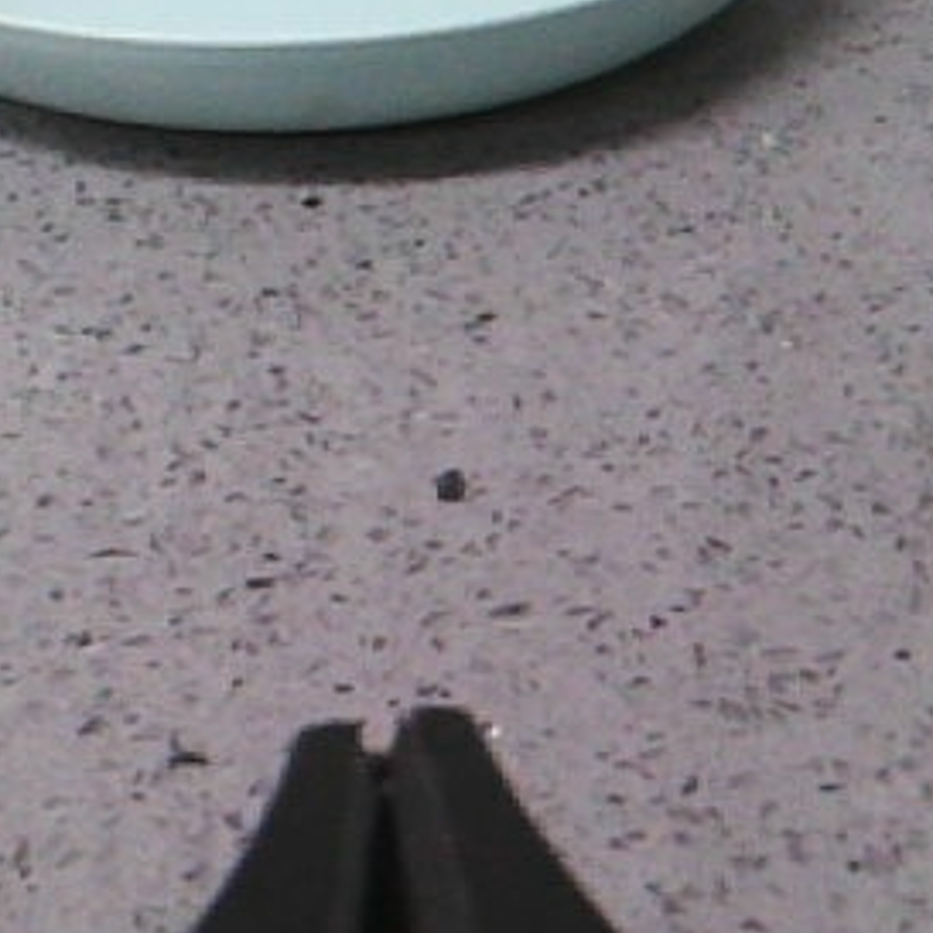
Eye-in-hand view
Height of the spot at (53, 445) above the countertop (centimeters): 0.0
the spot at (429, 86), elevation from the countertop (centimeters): 1.6
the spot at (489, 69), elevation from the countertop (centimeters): 1.8
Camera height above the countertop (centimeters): 13.2
